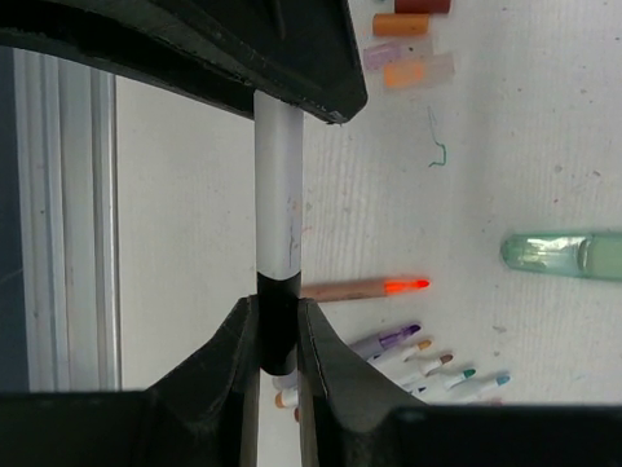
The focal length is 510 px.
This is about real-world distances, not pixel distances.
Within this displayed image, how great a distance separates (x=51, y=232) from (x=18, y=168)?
57 mm

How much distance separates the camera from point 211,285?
35.5 centimetres

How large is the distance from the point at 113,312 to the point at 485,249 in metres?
0.270

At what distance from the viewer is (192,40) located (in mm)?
90

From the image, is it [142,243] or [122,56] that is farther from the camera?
[142,243]

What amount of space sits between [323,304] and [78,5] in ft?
0.893

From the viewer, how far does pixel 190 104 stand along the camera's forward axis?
33.9cm

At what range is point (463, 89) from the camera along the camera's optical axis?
0.950ft

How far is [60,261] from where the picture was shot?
0.387 m

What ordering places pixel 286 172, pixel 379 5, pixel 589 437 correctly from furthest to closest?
pixel 379 5 > pixel 286 172 > pixel 589 437

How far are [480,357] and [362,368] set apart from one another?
242 mm

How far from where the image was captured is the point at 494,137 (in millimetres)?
289

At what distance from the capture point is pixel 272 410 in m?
0.356

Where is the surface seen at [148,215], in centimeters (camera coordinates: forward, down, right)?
(36.2, -1.3, -11.8)

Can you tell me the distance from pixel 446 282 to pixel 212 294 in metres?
0.158

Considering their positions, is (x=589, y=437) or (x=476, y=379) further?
(x=476, y=379)

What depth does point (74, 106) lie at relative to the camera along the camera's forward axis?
1.191 ft

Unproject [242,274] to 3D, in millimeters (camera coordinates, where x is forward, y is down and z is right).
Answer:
(347, 28, -47)

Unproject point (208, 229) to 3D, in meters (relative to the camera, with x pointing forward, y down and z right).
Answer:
(0.350, -0.003, -0.071)

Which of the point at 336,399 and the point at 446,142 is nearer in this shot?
the point at 336,399

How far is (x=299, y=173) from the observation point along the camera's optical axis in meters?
0.135

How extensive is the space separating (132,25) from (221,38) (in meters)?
0.016

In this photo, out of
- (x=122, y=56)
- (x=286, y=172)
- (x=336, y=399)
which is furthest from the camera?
(x=286, y=172)
